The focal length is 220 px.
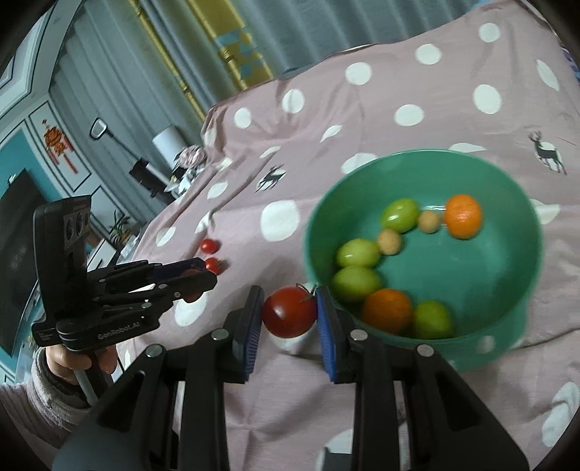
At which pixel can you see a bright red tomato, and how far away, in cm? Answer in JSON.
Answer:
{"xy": [289, 312], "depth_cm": 10.5}

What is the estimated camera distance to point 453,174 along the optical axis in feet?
0.603

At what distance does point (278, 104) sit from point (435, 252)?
0.570 metres

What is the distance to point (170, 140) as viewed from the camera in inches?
43.08

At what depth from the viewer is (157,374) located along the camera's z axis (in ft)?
0.168

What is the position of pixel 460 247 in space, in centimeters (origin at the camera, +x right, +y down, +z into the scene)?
(17.6, 1.1, 18.2)

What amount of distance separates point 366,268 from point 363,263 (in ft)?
0.049

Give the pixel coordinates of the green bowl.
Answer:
(515, 319)

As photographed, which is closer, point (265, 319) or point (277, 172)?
point (265, 319)

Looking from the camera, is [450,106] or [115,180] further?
[115,180]

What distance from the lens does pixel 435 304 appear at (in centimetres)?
14.1

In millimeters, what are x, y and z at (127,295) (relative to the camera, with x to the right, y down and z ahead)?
(-120, 43, 126)

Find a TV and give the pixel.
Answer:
(15, 232)

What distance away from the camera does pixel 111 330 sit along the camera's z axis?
9.4 cm

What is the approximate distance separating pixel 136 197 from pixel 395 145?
2.357 metres

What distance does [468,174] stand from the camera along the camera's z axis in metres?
0.168

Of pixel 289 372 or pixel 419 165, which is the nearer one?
pixel 289 372

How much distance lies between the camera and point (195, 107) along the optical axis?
1.051 m

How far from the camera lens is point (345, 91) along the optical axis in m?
0.469

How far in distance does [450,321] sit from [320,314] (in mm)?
109
